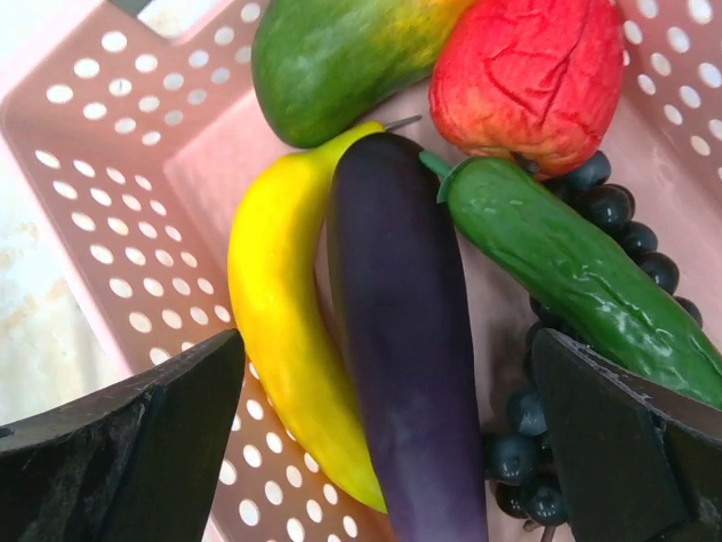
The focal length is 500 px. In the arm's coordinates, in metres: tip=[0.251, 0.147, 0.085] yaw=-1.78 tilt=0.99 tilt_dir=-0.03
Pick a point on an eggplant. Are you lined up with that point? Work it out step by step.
Eggplant: at (402, 325)
Going straight down, the gripper lands at: (405, 336)
Offset right in the image ≈ -0.002 m
Offset up in the image ≈ 0.004 m
Image right, in the arm's axes = (cos(yaw), sin(yaw)) = (cos(-1.78), sin(-1.78)) = (-0.208, -0.978)
Image up, in the arm's axes = (-sin(yaw), cos(yaw)) = (0.978, -0.208)
Move = offset right * image right + offset up * image up = -0.002 * (-0.208, -0.978) + 0.004 * (0.978, -0.208) = (0.004, 0.001) m
Goal = tip + move = (0.251, 0.147) + (0.004, 0.001) = (0.255, 0.148) m
Distance to move = sqrt(0.004^2 + 0.001^2) = 0.004 m
Lined up (within 0.02 m)? 0.004 < 0.02, so yes
